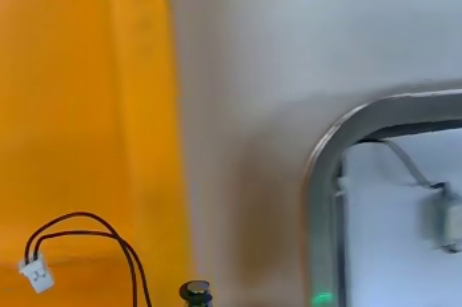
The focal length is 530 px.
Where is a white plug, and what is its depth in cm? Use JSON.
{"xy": [39, 275], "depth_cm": 22.3}
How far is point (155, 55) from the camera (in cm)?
15.6
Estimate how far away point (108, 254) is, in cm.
23.5
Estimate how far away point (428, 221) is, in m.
0.241
